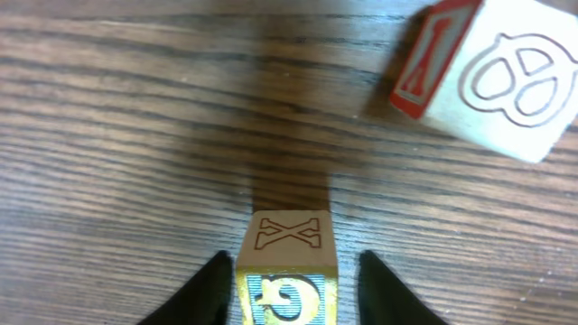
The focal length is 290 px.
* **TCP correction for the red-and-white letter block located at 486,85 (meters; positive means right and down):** [+0.043, -0.060]
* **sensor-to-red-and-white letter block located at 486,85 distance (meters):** 0.062
